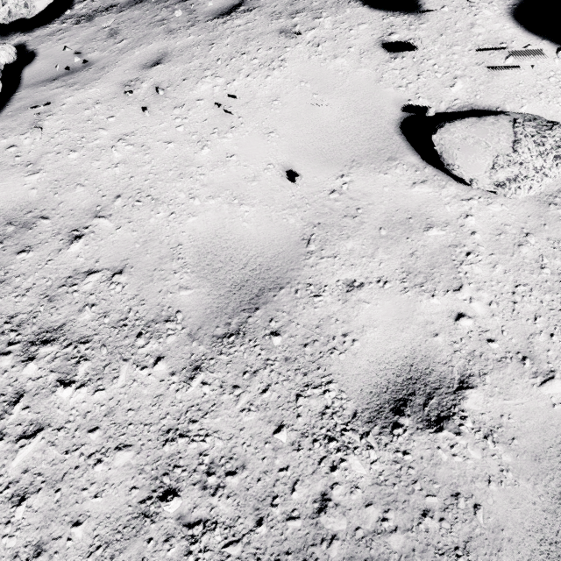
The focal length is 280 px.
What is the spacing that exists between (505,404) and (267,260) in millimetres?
1650

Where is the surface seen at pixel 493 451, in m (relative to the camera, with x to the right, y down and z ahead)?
(1.11, 0.90, 1.47)

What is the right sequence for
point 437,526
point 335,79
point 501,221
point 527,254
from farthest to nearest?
1. point 335,79
2. point 501,221
3. point 527,254
4. point 437,526

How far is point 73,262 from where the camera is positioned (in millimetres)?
2068

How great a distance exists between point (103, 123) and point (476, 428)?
3.90 meters

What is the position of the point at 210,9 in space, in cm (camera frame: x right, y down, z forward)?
(-95, -368, 380)

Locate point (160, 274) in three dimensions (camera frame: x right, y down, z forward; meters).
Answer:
(-0.85, -0.04, 2.00)

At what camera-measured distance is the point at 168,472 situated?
1466 millimetres

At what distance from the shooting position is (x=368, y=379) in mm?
1644

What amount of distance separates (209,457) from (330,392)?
0.74 m

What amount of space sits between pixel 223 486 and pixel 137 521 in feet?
1.45

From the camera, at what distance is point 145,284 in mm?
1971

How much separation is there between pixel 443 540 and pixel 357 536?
0.39 meters

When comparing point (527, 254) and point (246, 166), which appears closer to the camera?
point (527, 254)

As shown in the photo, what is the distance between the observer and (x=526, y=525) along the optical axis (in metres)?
1.30

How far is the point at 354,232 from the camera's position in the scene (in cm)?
212

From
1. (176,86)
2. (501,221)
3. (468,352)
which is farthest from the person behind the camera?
(176,86)

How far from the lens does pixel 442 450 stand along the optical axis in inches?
58.1

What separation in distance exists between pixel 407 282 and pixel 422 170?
3.57 feet

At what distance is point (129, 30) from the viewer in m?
3.92

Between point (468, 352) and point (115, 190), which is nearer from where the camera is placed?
point (468, 352)

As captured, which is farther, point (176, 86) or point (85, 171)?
point (176, 86)

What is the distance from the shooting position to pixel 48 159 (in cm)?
259
